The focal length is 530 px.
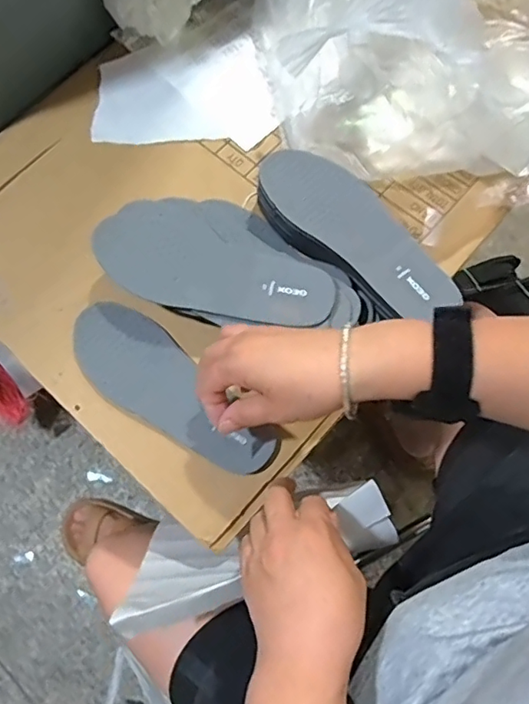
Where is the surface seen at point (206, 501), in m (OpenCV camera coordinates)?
(-0.046, 0.120, 0.424)

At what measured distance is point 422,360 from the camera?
0.304 metres

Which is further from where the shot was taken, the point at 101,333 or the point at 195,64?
the point at 195,64

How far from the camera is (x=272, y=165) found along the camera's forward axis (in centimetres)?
46.2

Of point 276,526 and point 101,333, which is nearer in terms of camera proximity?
point 276,526

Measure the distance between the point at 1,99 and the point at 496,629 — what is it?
62.8 cm

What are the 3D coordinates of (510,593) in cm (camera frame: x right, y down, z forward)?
(14.8, 14.6, 32.5)

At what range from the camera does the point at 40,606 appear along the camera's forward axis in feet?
3.006

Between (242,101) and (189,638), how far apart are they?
1.668ft

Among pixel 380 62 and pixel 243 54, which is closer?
pixel 380 62

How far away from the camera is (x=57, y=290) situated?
1.565ft

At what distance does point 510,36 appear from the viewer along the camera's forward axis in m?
0.573

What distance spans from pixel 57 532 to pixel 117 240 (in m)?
0.712

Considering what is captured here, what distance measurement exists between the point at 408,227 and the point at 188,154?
0.223 metres

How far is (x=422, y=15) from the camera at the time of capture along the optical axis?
0.397m

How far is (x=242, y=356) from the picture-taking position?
336 millimetres

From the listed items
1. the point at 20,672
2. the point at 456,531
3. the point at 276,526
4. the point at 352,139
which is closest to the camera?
the point at 276,526

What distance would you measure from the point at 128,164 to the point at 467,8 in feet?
1.018

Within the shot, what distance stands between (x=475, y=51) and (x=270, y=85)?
8.85 inches

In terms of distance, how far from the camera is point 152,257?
1.437 ft

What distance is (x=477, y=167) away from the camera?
1.660ft

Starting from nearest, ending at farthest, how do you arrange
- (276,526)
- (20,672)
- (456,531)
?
(276,526), (456,531), (20,672)

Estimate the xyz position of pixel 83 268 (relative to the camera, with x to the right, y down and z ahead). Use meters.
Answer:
(-0.167, -0.076, 0.485)
